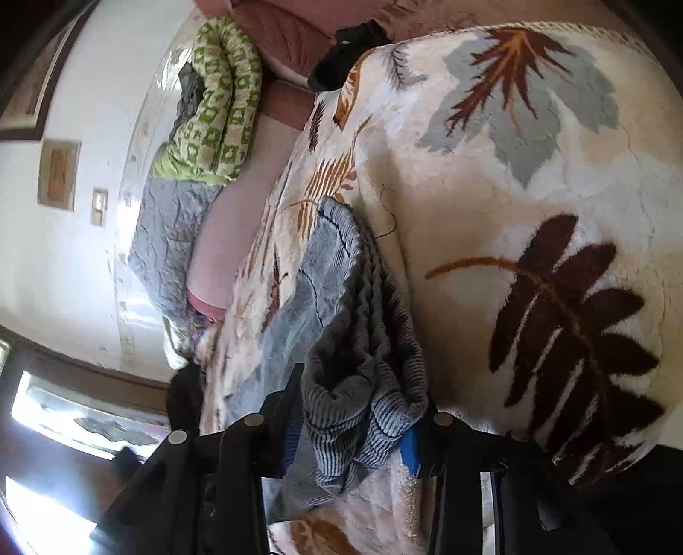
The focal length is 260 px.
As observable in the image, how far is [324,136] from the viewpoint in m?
0.326

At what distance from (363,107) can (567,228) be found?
261 millimetres

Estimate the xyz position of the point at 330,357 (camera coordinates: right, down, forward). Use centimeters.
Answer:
(-0.6, 2.1, 9.8)

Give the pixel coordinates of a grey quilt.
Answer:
(171, 239)

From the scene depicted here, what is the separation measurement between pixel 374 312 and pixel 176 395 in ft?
3.460

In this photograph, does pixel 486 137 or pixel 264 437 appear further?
pixel 486 137

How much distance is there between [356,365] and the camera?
0.313 ft

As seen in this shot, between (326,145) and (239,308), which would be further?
(239,308)

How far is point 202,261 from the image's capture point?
73.2 centimetres

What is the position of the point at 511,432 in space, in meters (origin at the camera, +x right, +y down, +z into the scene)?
(0.055, 0.044, 0.067)

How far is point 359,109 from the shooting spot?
24.0 centimetres

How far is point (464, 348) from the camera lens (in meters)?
0.092

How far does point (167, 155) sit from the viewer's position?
19.56 inches

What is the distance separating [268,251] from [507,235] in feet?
1.301

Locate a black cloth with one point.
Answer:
(350,51)

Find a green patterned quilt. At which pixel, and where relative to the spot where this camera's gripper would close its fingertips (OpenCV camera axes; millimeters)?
[218,107], offset (-282, -463, 279)

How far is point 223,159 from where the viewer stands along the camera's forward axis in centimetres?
49.6

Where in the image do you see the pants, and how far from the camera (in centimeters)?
(329,273), 17.3 centimeters

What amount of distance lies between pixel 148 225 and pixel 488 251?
976mm

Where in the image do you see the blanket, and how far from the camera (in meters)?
(512, 214), 0.081 meters

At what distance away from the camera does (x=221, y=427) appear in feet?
1.751

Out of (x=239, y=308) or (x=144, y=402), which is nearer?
(x=239, y=308)
